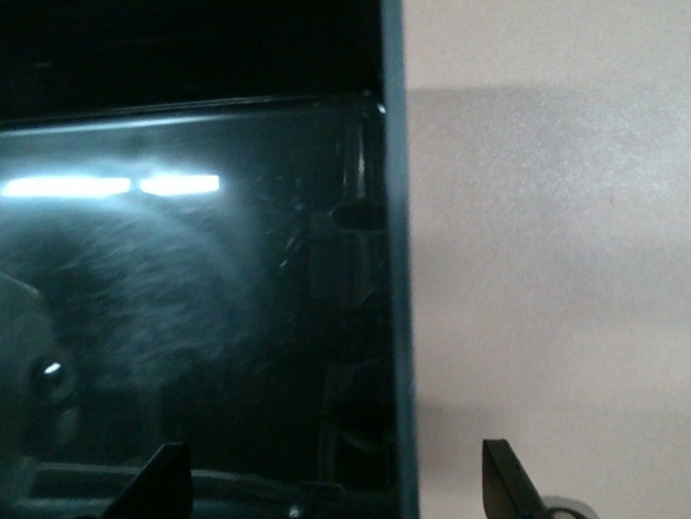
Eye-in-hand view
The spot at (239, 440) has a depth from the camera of 8 in.
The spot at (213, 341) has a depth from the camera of 8 in.
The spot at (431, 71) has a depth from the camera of 7 in.
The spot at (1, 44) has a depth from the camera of 7 in.
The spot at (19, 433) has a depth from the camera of 9 in.
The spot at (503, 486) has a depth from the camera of 5 in.
